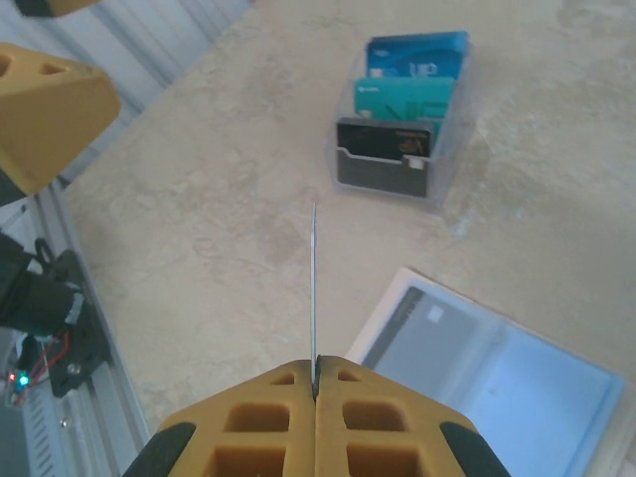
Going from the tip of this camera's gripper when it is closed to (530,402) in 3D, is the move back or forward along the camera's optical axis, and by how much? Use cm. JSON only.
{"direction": "forward", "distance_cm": 13.5}

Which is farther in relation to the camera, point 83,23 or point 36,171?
point 83,23

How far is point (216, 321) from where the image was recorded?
36.5 cm

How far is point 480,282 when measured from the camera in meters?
0.28

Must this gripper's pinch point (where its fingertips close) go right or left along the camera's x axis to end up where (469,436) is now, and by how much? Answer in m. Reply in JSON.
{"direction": "right", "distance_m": 0.023}

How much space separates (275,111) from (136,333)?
0.30 m

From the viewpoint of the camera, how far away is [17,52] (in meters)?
0.10

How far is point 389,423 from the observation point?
0.07 meters

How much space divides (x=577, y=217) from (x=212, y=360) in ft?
1.02

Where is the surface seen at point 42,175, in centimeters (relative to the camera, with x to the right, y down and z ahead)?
(-8.1, -1.8, 11.4)

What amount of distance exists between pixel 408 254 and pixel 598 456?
0.543 ft

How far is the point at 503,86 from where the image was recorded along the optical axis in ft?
1.15

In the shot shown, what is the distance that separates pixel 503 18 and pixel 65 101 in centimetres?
42.1

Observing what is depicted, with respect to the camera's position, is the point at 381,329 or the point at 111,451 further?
the point at 111,451

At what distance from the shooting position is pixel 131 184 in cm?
54.5

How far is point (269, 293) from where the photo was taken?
0.35 meters

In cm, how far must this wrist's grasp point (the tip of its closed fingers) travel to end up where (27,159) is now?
9.9

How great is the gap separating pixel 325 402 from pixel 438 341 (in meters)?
0.22

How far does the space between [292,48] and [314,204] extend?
10.67 inches

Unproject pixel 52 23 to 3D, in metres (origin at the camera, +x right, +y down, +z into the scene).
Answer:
(-0.380, -0.307, 0.560)

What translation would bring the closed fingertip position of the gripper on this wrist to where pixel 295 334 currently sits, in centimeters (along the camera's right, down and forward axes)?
(-1.7, 4.7, 22.9)

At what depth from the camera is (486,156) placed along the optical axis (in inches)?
12.73

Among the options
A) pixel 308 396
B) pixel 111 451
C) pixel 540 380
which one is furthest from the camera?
pixel 111 451

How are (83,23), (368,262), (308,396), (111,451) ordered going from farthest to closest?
1. (83,23)
2. (111,451)
3. (368,262)
4. (308,396)

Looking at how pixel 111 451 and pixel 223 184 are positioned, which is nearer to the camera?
pixel 111 451

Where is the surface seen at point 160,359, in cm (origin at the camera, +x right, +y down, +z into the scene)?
(-14.9, 11.8, 37.3)

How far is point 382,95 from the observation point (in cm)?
33.2
